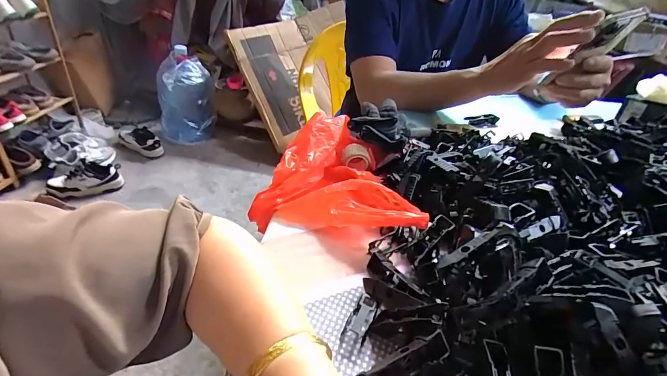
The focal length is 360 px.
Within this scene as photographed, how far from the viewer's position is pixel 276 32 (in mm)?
2212

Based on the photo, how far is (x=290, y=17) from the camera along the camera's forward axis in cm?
251.7

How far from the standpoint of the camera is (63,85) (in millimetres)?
2145

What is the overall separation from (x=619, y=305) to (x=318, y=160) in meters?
0.311

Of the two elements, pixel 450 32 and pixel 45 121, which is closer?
pixel 450 32

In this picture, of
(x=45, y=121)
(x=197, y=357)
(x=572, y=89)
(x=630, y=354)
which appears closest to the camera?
(x=630, y=354)

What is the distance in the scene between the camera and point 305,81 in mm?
1335

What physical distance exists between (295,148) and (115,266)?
0.275 metres

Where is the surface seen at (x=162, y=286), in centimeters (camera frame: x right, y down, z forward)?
(-11.7, 6.8, 24.6)

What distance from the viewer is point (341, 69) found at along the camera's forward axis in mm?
1483

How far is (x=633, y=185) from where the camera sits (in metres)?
0.383

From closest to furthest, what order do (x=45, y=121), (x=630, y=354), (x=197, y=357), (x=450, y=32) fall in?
(x=630, y=354)
(x=450, y=32)
(x=197, y=357)
(x=45, y=121)

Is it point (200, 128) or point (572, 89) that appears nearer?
point (572, 89)

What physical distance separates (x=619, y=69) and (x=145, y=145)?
217.6 cm

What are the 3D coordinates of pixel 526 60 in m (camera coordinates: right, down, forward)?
(0.293, -0.193, 0.548)

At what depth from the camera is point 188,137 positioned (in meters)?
2.225

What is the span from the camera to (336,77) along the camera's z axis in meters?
1.537

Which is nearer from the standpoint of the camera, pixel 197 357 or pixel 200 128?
pixel 197 357

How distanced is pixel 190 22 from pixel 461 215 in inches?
104.13

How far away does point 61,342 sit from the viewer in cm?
19.8

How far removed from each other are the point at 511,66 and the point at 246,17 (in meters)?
2.485

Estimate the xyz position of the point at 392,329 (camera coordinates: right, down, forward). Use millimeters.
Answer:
(45, 109, 278)

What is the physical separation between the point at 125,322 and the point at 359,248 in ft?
0.692
